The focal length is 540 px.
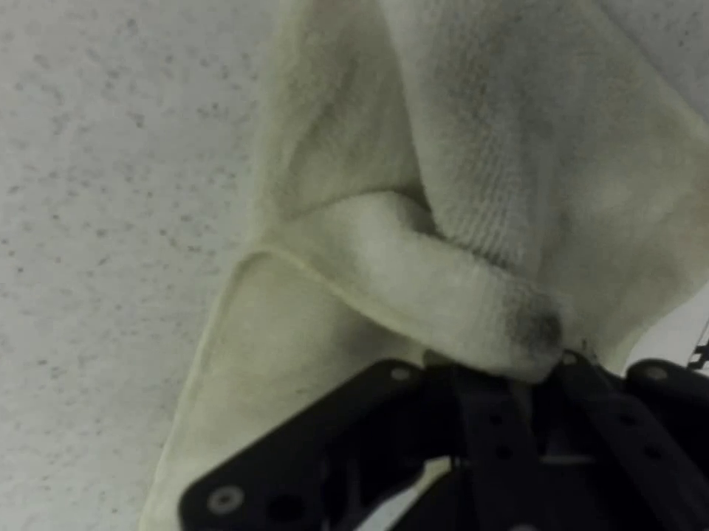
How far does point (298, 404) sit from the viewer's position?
6.88 inches

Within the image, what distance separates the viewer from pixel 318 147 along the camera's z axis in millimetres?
145

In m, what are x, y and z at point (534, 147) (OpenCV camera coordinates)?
(0.052, -0.034, 0.152)

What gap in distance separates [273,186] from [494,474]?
9.6 cm

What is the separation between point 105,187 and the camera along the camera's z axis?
147 millimetres

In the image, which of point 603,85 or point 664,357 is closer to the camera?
point 603,85

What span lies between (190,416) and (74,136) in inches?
3.80

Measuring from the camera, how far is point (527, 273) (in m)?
0.134

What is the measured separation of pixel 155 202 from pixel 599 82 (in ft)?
0.425

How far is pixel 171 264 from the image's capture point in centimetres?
16.2

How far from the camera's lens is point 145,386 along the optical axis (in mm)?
182

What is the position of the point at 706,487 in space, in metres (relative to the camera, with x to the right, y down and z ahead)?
(0.051, 0.032, 0.075)

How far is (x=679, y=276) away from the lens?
0.193 metres

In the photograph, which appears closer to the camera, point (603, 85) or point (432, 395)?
point (432, 395)

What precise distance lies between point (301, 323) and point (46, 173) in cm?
7.7

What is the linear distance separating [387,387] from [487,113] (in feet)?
0.232

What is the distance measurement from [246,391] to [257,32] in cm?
10.6

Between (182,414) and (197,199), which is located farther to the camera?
(182,414)

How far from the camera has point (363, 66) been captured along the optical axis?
5.41 inches

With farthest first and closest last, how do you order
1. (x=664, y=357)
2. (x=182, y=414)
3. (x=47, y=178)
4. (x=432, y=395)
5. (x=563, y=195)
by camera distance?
(x=664, y=357)
(x=182, y=414)
(x=563, y=195)
(x=47, y=178)
(x=432, y=395)

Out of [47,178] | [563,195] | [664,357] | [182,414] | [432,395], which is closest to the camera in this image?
[432,395]

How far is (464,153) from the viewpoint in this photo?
0.133m

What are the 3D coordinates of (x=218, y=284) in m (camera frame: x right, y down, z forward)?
(-0.041, 0.006, 0.169)
